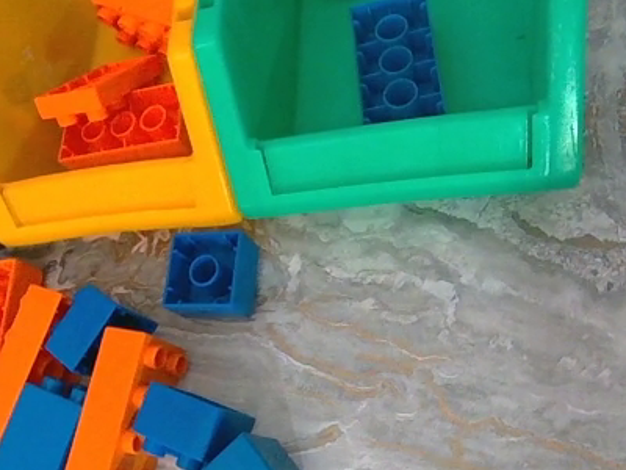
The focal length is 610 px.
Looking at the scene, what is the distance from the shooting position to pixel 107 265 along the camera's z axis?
28.5cm

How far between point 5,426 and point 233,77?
0.161 metres

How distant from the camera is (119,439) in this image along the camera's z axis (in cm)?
21.6

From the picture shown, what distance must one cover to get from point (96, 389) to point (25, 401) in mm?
33

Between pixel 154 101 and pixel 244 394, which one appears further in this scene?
pixel 154 101

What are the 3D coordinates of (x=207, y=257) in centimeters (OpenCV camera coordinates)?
(-4.3, 0.9, 24.4)

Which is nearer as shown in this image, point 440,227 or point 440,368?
point 440,368

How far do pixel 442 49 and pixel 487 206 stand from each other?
0.246 feet

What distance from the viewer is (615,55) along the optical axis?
0.245 metres

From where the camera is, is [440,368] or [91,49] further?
[91,49]

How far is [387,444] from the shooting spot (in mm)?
216

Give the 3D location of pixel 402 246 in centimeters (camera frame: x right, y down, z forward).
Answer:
(3.5, 0.5, 24.3)

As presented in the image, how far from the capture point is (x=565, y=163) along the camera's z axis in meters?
0.199

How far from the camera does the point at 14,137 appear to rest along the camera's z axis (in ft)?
0.897

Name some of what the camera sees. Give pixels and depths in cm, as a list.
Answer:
- green bin (398, 159): 21.2 cm
- desk (492, 340): 21.8 cm
- single blue brick (212, 274): 25.3 cm
- yellow bin (24, 41): 28.6 cm

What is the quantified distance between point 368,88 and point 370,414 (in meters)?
0.127

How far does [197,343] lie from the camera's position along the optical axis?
25.4cm

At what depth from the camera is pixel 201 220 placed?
9.45 inches
